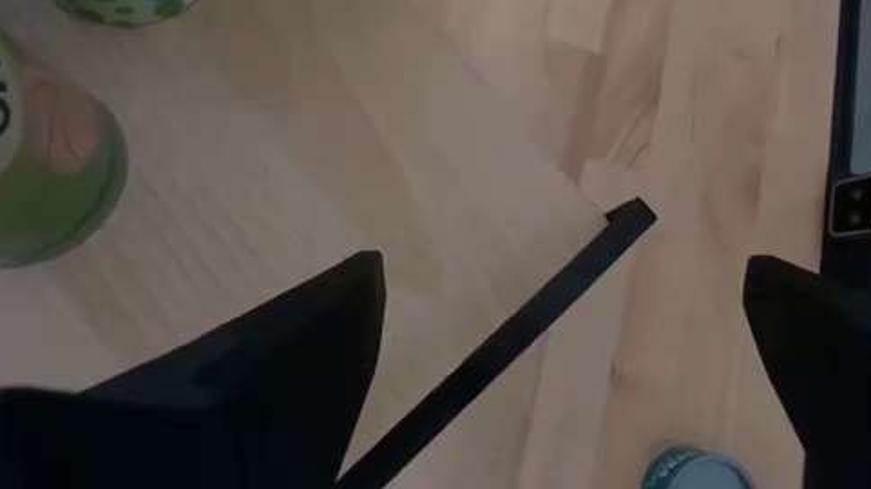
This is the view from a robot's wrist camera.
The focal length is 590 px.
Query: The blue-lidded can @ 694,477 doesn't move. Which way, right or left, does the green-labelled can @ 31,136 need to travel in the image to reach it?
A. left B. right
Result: B
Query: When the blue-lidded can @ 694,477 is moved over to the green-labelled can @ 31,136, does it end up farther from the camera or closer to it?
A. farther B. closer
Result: B
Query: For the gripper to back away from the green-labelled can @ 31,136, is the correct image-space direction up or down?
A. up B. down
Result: B
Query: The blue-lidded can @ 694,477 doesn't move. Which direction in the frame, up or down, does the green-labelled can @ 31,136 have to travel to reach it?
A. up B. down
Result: B
